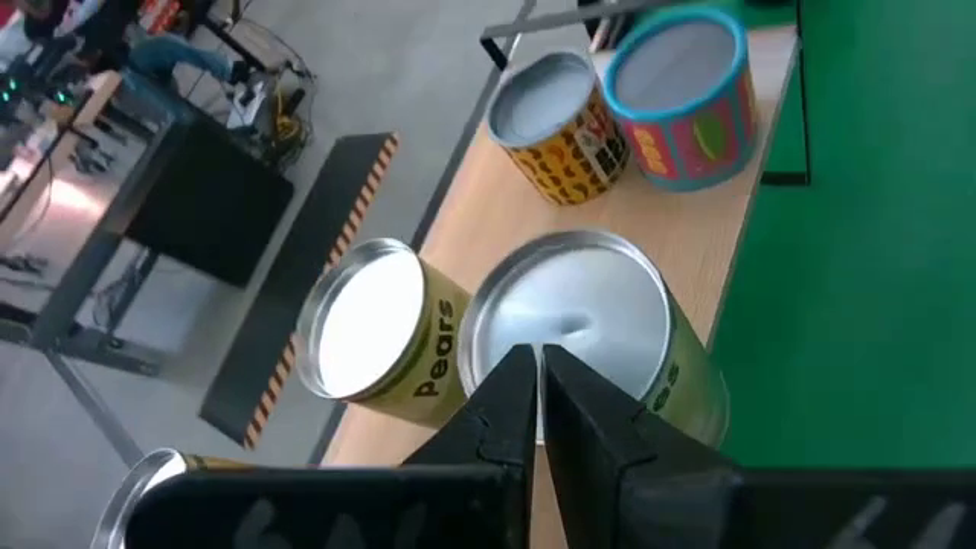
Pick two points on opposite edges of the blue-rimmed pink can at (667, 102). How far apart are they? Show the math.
Physical span ≈ 6.1 cm
Endpoints: (612, 110), (752, 91)
Span in the image = √((752 - 612)² + (110 - 91)²) = 141 px
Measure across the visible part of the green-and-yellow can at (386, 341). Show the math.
Physical span ≈ 6.1 cm
Endpoints: (368, 406), (413, 250)
Span in the image = √((413 - 368)² + (406 - 250)²) = 162 px
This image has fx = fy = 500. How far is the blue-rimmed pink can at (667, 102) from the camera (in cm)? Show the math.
Distance = focal length × physical span / span in the image = 500 × 6.1 / 141 = 21.6 cm
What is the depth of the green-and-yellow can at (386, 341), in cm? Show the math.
Distance = focal length × physical span / span in the image = 500 × 6.1 / 162 = 18.8 cm
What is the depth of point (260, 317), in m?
2.195
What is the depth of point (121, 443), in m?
2.397
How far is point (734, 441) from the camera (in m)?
0.324
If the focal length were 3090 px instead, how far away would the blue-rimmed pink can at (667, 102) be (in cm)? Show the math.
Distance = focal length × physical span / span in the image = 3090 × 6.1 / 141 = 133.7 cm
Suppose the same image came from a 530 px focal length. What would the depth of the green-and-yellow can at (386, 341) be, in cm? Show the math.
Distance = focal length × physical span / span in the image = 530 × 6.1 / 162 = 20.0 cm
